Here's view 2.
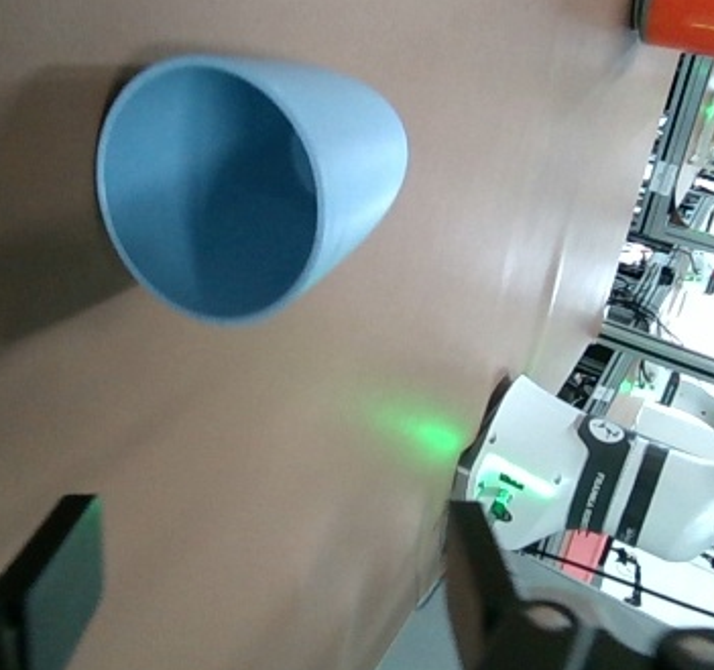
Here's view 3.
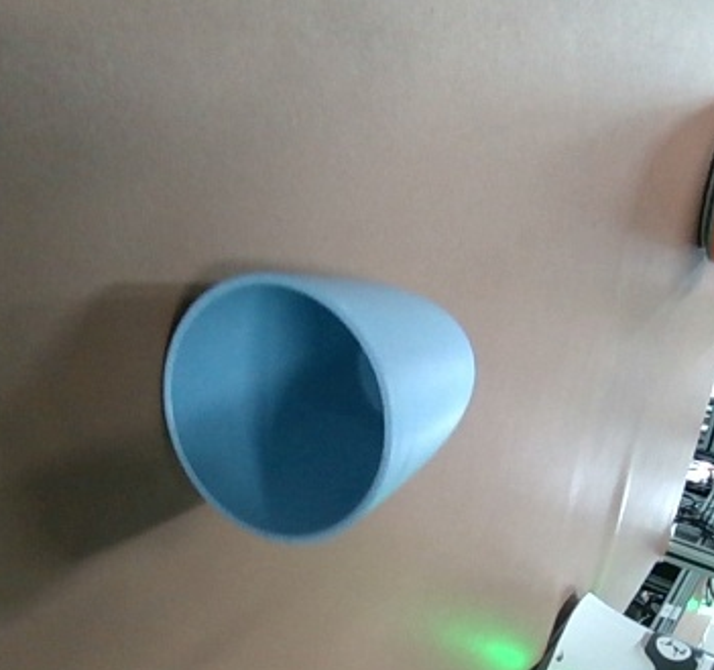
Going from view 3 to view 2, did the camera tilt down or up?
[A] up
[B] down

B

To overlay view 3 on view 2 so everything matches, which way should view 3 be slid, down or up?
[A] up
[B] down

A

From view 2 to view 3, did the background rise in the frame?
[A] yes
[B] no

B

